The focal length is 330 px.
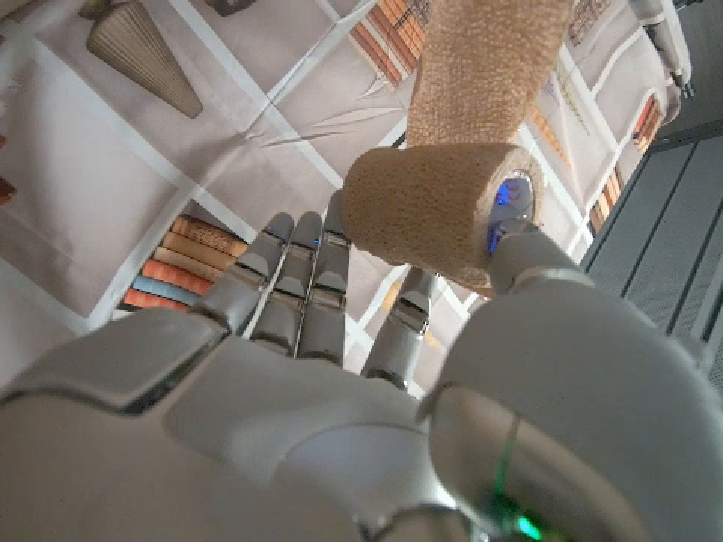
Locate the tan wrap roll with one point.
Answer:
[446, 204]

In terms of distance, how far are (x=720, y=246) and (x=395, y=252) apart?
1.820 meters

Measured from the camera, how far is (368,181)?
136 mm

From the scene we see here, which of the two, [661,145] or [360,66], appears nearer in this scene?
[360,66]

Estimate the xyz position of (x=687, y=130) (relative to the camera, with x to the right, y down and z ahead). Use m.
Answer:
(1.681, -0.670, 1.795)

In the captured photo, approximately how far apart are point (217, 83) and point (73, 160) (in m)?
0.184

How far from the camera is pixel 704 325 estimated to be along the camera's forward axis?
3.844ft

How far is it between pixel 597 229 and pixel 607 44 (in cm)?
38.2

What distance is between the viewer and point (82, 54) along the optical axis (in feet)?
1.183

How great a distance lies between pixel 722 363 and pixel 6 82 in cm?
170.4

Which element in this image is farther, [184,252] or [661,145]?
[661,145]

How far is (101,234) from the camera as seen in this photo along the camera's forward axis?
14.75 inches

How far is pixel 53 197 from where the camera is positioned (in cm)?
35.1

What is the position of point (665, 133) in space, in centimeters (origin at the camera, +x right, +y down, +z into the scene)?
(162.8, -68.2, 186.3)

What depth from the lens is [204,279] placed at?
0.417 meters

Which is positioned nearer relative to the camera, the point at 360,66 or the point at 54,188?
the point at 54,188

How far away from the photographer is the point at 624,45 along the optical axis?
0.802m

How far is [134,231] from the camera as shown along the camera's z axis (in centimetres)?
39.4
